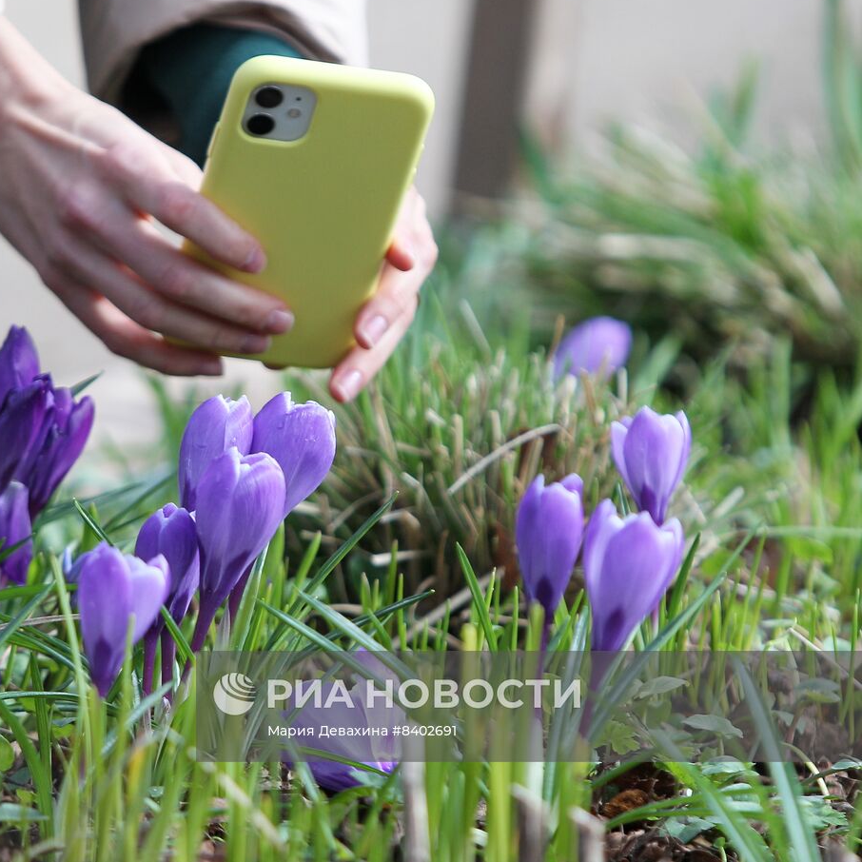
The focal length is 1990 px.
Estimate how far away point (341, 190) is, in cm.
94.2
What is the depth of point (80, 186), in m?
0.96
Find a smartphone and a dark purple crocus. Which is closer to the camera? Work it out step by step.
Smartphone: at (316, 186), depth ≈ 93.9 cm
Dark purple crocus: at (232, 526), depth ≈ 70.7 cm
Depths: 70.7 < 93.9
Closer: dark purple crocus
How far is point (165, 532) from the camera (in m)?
0.71
